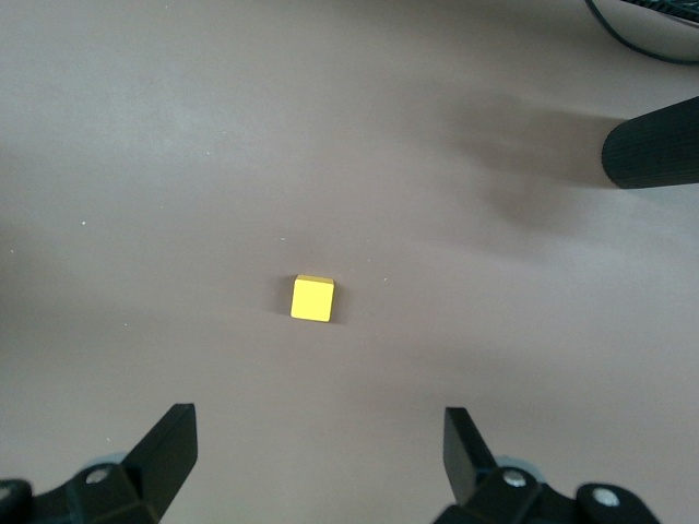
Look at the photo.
Query: The yellow block at (311, 305), left or right of the fingertips, and how much?
a: left: 3.7cm b: right: 3.7cm
Result: a
Query: how far ahead of the gripper tips is the yellow block at (311, 305) along its axis
a: 152.0cm b: 75.5cm c: 37.5cm
Result: c
